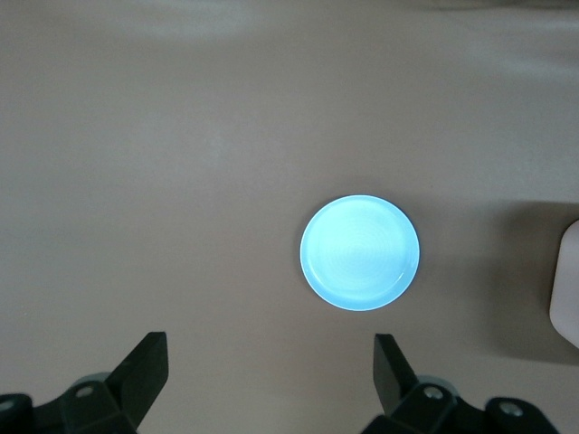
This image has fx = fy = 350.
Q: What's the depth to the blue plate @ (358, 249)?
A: 22.3 in
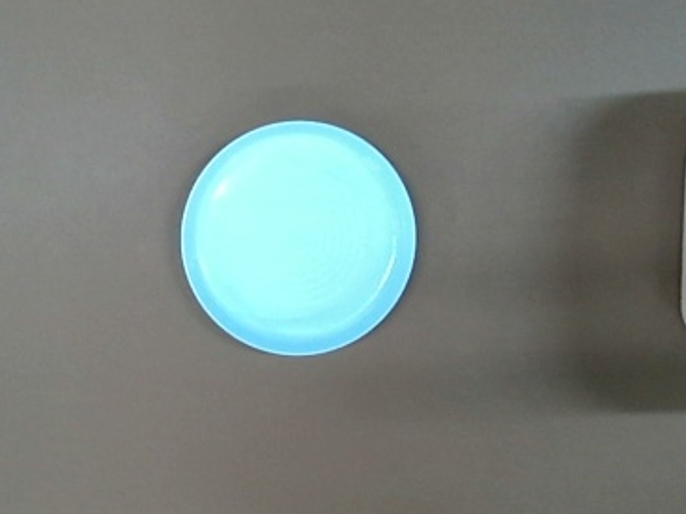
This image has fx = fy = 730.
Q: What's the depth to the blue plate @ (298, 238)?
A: 23.1 in
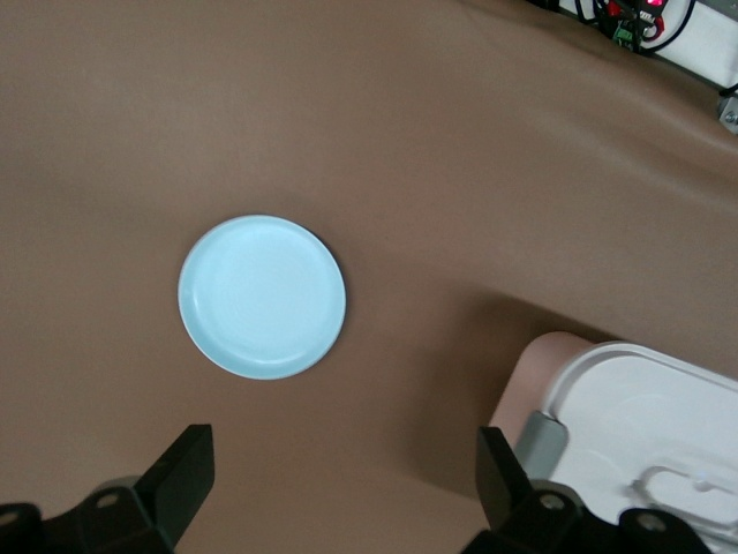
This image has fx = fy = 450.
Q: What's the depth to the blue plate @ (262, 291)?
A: 20.2 in
